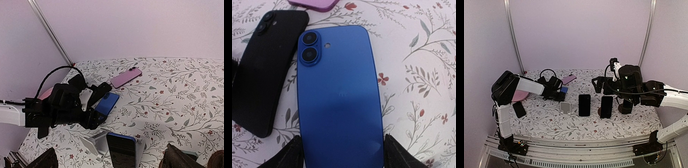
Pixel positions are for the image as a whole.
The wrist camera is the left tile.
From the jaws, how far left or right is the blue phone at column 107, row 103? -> 0.008 meters to the left to line up with the blue phone at column 107, row 103.
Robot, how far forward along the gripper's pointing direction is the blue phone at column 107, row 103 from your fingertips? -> 0.391 meters more.
